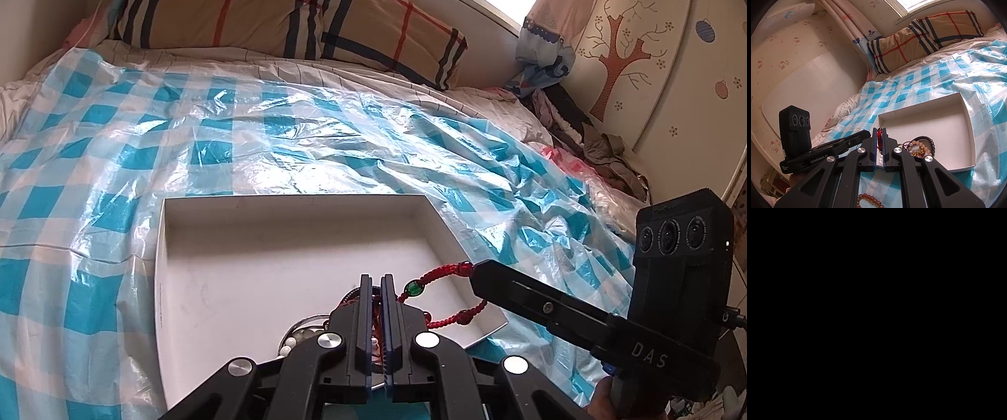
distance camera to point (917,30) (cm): 59.9
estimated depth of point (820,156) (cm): 9.4
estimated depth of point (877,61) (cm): 92.2
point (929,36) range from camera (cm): 58.7
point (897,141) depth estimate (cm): 26.2
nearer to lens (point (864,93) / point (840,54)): point (864,93)
